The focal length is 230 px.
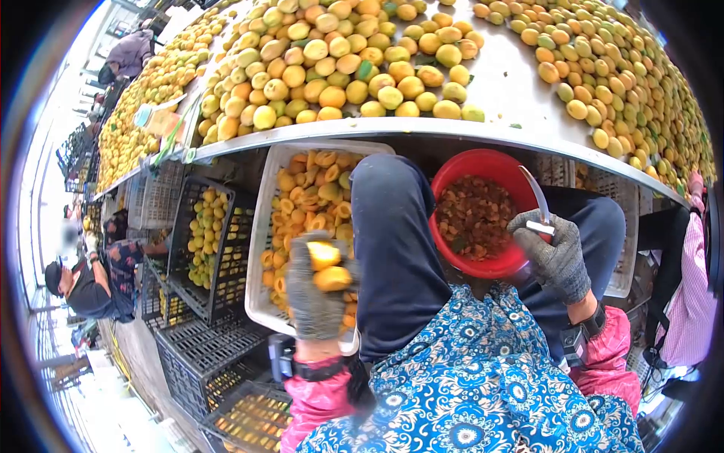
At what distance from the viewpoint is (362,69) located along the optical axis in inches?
13.11

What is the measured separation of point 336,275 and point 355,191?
0.407 feet

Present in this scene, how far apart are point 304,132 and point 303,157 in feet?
0.883

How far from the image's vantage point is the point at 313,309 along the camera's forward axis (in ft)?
0.817

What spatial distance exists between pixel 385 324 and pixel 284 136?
368 mm

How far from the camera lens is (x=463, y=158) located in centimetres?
50.1

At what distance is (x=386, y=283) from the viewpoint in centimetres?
33.5

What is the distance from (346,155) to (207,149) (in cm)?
35.1

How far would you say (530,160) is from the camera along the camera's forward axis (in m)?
0.661

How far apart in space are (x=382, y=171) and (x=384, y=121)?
0.098m

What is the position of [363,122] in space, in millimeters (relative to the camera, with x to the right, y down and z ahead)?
(-12, -189, 338)

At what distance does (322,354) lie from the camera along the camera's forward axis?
269 millimetres

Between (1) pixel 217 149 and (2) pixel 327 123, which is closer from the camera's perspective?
(2) pixel 327 123

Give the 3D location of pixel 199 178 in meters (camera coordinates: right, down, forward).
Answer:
(-0.599, -0.219, 0.631)

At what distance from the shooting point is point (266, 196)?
58.9 cm

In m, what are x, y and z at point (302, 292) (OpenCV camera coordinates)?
(-0.075, 0.057, 0.246)

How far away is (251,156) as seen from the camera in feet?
2.819

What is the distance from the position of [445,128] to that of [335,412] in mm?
467

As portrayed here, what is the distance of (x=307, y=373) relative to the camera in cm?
26.3
